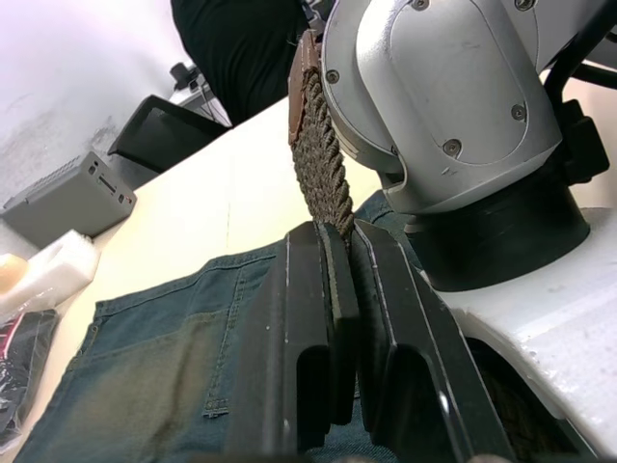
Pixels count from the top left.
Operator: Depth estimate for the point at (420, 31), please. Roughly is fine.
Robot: about 4 inches
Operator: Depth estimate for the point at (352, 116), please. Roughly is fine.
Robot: about 5 inches
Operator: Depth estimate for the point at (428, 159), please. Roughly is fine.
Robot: about 4 inches
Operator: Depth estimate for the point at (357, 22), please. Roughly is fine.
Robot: about 5 inches
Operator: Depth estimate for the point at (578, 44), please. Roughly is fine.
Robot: about 4 inches
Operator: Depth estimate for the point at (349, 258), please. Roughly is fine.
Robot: about 3 inches
